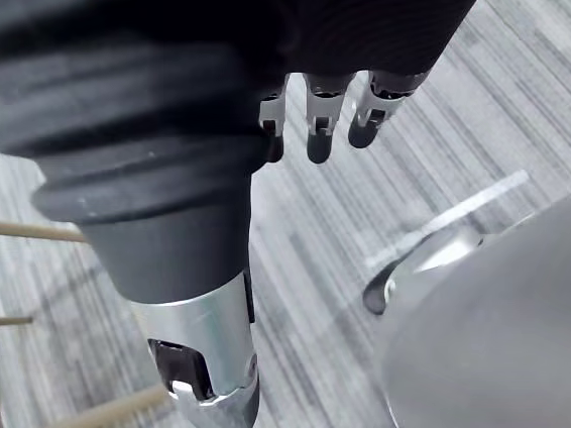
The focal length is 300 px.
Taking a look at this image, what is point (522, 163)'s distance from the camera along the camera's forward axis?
0.587 metres

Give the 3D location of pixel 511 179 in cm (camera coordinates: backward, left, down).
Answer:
(-58.5, -40.9, -6.2)

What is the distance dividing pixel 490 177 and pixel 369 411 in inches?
18.73

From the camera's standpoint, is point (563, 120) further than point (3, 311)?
No

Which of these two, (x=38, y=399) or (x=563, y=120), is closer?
(x=563, y=120)

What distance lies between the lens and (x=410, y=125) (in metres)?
0.644

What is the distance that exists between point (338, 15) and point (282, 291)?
58.6cm

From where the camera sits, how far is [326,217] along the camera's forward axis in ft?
2.101

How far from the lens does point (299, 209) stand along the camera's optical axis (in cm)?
65.3

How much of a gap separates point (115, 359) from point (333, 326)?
521 mm

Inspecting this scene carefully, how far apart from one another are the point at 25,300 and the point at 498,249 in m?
1.068

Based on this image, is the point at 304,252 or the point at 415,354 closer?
the point at 415,354

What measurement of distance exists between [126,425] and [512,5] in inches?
46.34

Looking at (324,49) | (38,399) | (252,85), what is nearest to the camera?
(252,85)

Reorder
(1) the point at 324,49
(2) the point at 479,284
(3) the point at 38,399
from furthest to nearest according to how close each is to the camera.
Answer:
(3) the point at 38,399, (2) the point at 479,284, (1) the point at 324,49

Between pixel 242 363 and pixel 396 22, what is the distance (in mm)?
90

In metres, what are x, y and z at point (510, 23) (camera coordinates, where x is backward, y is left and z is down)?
(-0.634, -0.437, -0.369)

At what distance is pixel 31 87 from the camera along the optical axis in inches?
1.71

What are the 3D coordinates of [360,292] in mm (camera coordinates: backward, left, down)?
(-585, -141, 149)

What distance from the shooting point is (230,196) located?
60 mm

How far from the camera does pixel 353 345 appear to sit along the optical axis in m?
0.560

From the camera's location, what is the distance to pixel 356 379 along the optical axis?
54.4 centimetres

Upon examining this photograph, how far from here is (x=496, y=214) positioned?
1.895 feet
